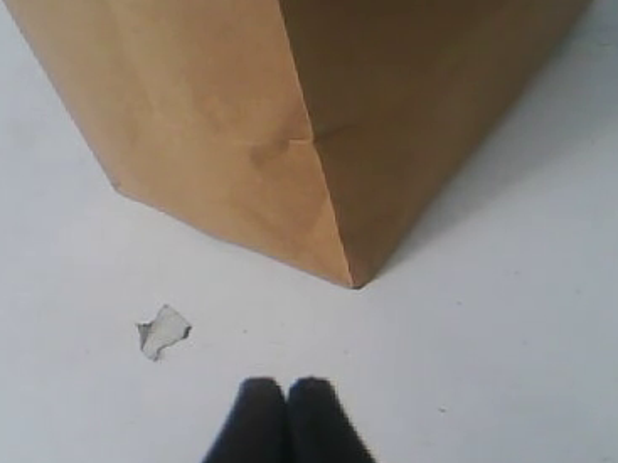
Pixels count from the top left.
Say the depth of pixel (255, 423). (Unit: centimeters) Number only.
10.1
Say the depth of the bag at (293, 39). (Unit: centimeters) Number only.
22.8
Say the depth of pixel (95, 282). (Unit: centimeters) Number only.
34.8
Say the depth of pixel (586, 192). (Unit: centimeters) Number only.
32.2
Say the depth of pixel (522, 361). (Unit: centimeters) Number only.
27.7
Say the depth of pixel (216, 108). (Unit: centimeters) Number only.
26.9
